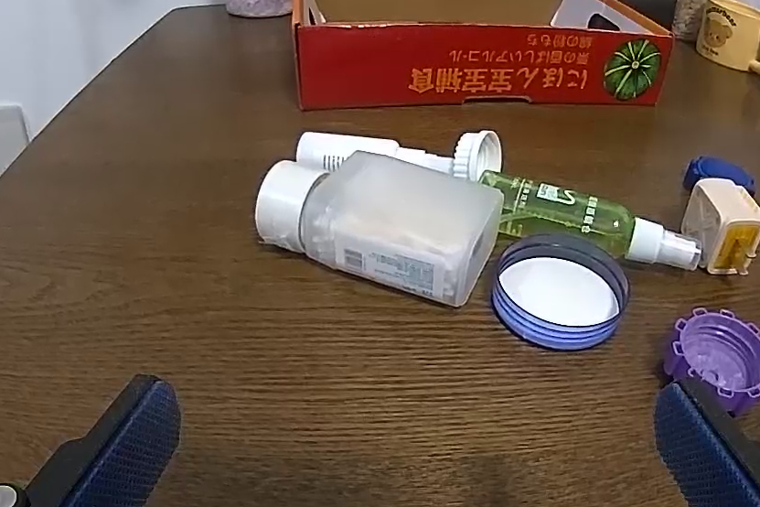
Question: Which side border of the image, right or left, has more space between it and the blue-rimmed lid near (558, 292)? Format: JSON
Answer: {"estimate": "left"}

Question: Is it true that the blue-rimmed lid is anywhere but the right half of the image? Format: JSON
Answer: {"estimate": "no"}

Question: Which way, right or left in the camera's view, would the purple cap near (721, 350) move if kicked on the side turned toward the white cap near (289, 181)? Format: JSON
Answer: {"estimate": "right"}

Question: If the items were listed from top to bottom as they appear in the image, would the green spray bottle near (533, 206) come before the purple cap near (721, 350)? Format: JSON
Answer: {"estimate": "yes"}

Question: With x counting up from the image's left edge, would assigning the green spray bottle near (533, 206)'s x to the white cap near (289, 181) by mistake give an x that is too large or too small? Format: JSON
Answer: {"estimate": "too large"}

